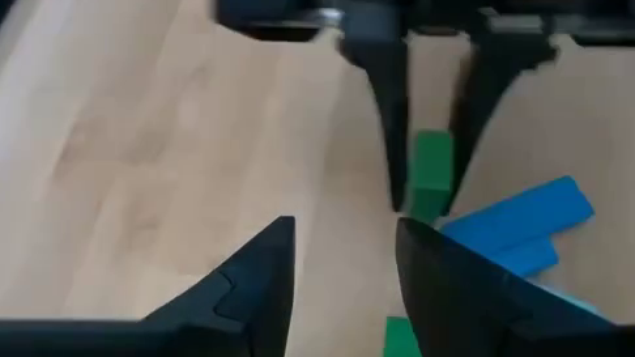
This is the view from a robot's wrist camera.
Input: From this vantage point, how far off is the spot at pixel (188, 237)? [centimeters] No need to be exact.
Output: 26 centimeters
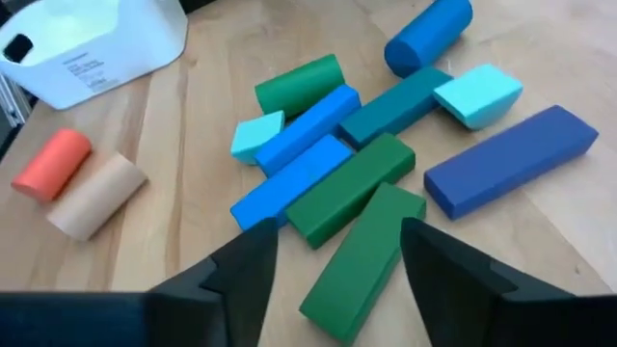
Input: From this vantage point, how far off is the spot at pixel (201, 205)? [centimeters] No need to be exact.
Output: 21 centimeters
